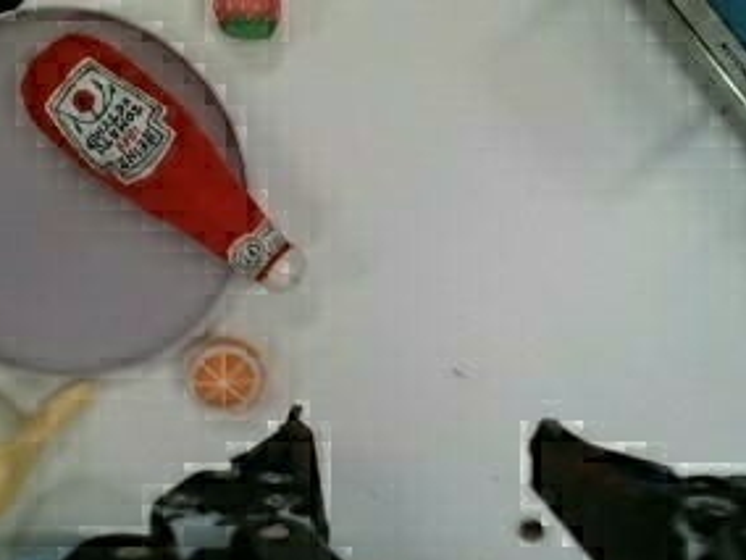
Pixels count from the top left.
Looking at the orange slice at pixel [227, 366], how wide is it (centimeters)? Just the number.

5.0

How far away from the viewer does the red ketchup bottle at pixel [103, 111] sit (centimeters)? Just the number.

48.6

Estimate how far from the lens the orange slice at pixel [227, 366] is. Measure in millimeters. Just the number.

546

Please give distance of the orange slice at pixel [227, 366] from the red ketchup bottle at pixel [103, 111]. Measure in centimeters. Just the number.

18.3

